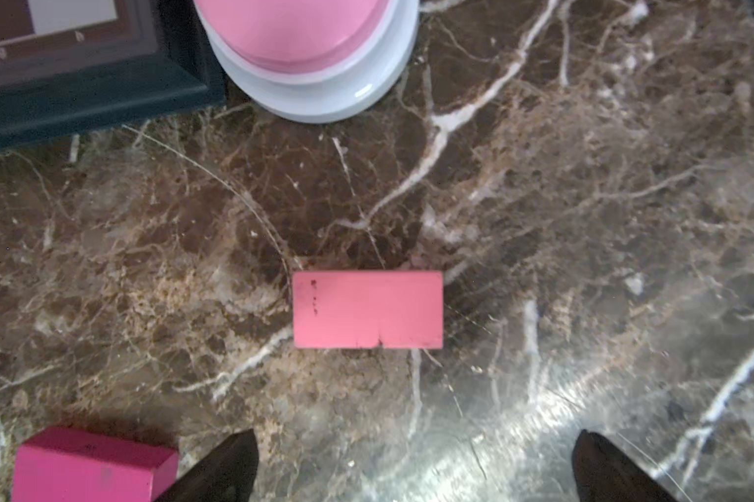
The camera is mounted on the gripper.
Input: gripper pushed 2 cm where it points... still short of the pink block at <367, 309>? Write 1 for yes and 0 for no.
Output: 1
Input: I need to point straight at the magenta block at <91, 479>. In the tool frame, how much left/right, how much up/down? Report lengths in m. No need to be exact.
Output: Left: 0.14 m / down: 0.05 m
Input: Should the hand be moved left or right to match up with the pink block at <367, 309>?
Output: Left
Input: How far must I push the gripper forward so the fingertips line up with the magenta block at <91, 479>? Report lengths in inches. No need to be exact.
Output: Approx. 1 in
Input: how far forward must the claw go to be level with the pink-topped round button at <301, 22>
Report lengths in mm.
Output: Approx. 69 mm
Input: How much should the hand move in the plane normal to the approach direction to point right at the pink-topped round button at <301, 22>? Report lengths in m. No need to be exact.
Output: Left: 0.04 m / up: 0.10 m
